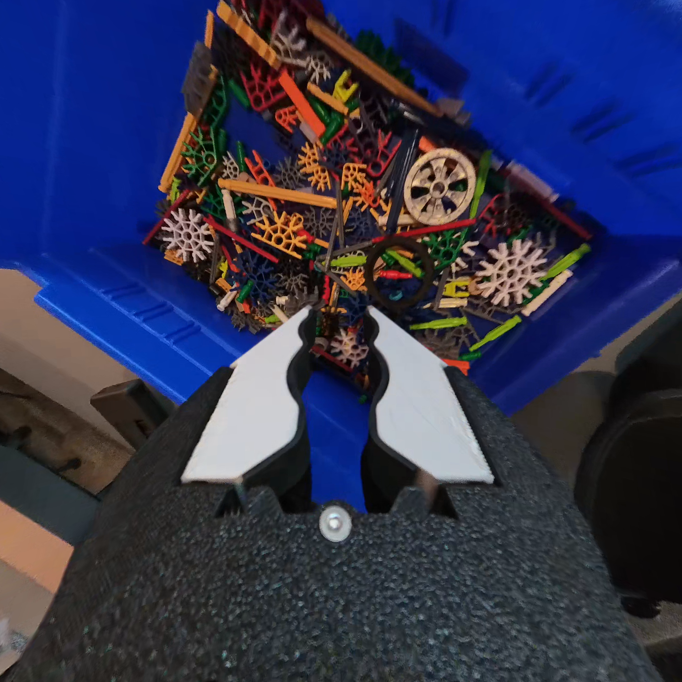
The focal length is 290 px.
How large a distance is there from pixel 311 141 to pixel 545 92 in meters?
0.123

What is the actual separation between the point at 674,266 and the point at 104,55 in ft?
0.930

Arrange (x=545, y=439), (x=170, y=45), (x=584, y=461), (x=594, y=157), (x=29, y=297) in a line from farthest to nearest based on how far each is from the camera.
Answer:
(x=29, y=297)
(x=545, y=439)
(x=170, y=45)
(x=584, y=461)
(x=594, y=157)

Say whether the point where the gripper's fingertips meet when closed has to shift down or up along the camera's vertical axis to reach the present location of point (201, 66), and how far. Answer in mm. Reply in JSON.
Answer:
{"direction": "up", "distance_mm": 145}

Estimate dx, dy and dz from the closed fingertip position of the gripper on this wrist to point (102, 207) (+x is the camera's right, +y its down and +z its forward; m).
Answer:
(-0.155, -0.071, 0.035)

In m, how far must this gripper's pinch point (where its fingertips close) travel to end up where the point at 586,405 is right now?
0.192

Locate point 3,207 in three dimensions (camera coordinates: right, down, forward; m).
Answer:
(-0.172, -0.068, 0.146)

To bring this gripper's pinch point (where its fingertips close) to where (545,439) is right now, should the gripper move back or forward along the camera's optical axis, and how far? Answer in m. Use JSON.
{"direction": "forward", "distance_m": 0.070}

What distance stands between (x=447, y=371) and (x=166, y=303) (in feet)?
0.632

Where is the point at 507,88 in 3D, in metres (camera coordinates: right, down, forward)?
(0.068, -0.103, 0.117)

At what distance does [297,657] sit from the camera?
0.038 meters

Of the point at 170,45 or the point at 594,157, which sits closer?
the point at 594,157

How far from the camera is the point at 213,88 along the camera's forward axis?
17.9 cm

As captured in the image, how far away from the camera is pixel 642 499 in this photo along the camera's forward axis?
13.2 cm

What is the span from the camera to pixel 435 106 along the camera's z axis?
152 millimetres

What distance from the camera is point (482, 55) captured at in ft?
0.362

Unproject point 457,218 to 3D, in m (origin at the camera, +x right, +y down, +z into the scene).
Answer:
(0.069, -0.072, 0.170)

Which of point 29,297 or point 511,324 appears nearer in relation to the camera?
point 511,324

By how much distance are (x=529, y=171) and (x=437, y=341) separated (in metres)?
0.109

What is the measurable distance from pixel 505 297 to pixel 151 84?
9.53 inches

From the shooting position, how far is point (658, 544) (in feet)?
0.444

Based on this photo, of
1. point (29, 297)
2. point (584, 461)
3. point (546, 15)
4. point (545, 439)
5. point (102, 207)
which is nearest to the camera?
point (546, 15)

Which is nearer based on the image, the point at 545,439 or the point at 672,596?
the point at 672,596

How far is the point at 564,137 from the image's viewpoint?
120 mm

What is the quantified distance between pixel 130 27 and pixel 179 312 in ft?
0.486

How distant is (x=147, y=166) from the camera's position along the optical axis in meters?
0.193

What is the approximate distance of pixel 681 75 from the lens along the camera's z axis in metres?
0.075
